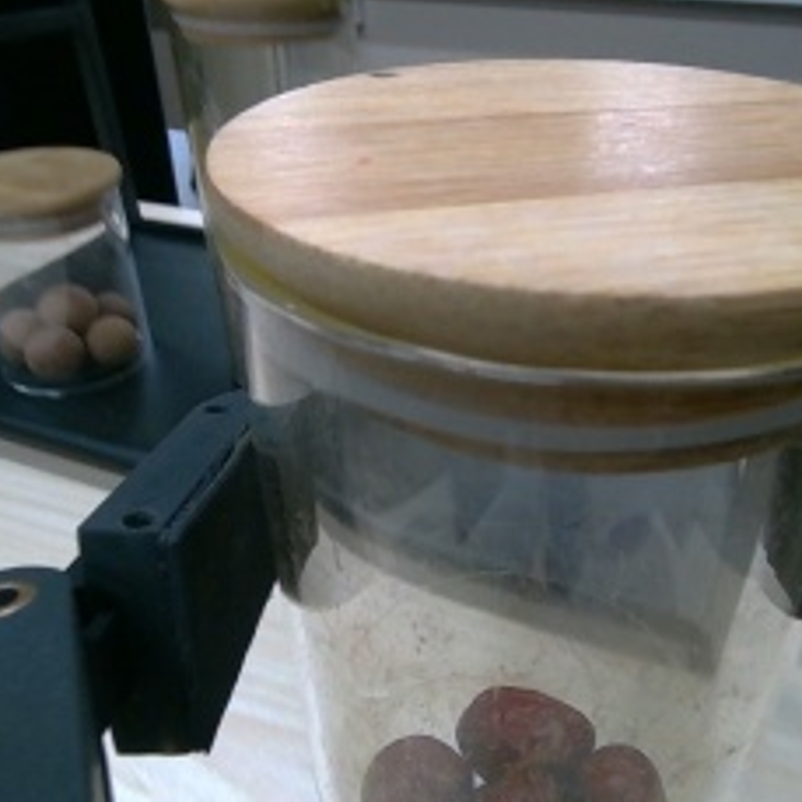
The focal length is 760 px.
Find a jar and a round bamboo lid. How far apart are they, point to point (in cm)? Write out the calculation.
Jar: at (29, 197), depth ≈ 28.2 cm
Round bamboo lid: at (534, 215), depth ≈ 5.2 cm
Offset across the image ≈ 17.6 cm
Depth offset = 28.2 − 5.2 = 23.0 cm
Straight-line distance = √(offset across the image² + depth offset²) = √(17.6² + 23.0²) = 29.0 cm
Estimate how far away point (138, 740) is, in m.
0.072
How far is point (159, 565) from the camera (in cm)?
6.7
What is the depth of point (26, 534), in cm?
26.7
